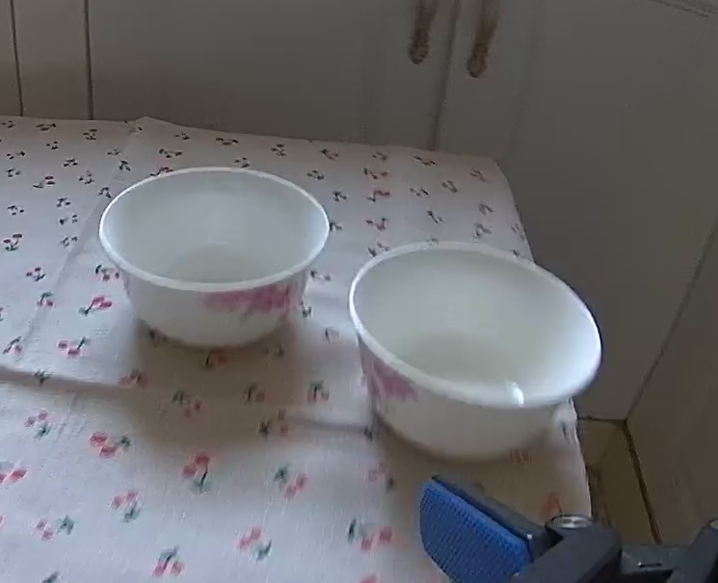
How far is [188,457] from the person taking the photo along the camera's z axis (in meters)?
0.294

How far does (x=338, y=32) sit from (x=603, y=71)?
28.9 centimetres

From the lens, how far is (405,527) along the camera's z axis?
0.280 meters

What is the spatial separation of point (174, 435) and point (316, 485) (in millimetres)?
67

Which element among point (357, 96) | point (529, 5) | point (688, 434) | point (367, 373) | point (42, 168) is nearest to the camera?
point (367, 373)

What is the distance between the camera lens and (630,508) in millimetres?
952

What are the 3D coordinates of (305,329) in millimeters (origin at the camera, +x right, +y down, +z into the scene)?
(-27, 19, 370)

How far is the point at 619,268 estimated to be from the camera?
874mm

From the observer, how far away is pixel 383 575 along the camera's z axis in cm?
26.0

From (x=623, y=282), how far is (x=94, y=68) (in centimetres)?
68.8

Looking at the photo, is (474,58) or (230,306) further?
(474,58)

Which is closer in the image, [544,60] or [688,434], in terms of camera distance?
[544,60]

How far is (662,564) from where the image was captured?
0.285 ft

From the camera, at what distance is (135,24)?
27.56 inches

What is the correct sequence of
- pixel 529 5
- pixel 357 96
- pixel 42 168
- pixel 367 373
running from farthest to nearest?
pixel 357 96, pixel 529 5, pixel 42 168, pixel 367 373

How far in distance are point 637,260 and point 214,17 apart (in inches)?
22.84

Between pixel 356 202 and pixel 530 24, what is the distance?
0.352 m

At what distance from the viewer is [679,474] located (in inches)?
33.60

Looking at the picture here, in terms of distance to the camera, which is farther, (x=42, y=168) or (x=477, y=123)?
(x=477, y=123)

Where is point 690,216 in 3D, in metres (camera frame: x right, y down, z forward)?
(0.419, -0.092, 0.826)

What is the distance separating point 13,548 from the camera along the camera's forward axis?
9.47 inches

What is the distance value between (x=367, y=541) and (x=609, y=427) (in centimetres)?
86.0

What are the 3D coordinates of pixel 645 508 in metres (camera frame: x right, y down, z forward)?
(0.411, 0.290, 0.914)
